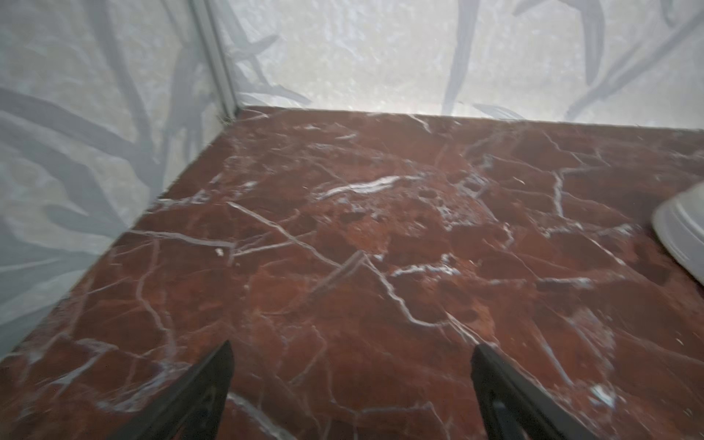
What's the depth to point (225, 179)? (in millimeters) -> 286 millimeters
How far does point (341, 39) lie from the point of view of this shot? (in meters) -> 0.388 meters
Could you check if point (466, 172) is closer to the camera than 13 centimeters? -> no
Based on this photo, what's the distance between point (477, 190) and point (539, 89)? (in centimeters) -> 27.1 centimeters
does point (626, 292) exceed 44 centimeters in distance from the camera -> no
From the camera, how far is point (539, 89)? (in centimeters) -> 40.3 centimeters
